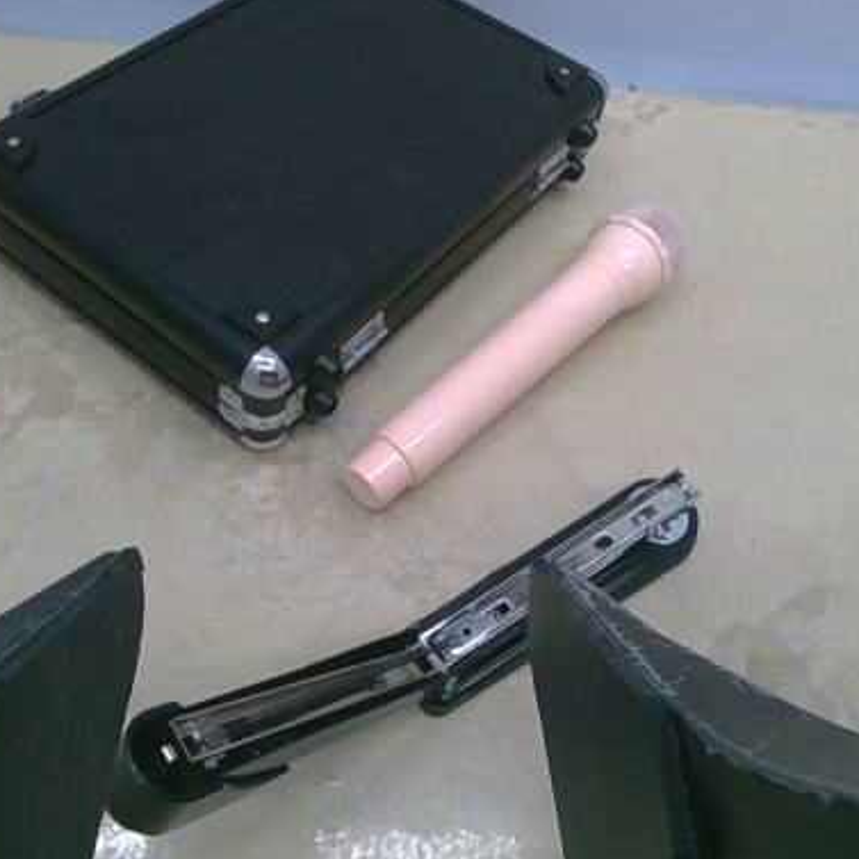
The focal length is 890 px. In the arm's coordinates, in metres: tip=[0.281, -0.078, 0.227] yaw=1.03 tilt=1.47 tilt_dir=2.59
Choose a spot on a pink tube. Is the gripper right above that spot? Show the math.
Pink tube: at (630, 258)
Spot straight below the gripper: (300, 845)
Error right in the picture ~ 0.154 m
Error up in the picture ~ 0.268 m
Picture right, in the arm's axes = (cos(yaw), sin(yaw)) = (cos(1.03), sin(1.03)) = (0.515, 0.857)
Picture up, in the arm's axes = (-sin(yaw), cos(yaw)) = (-0.857, 0.515)
Move = error right * picture right + error up * picture up = 0.154 * (0.515, 0.857) + 0.268 * (-0.857, 0.515) = (-0.150, 0.270) m
Goal = tip + move = (0.281, -0.078) + (-0.150, 0.270) = (0.131, 0.192) m
Distance to move = sqrt((-0.150)**2 + 0.270**2) = 0.309 m
Lined up (within 0.02 m)? 0.309 >= 0.02, so no
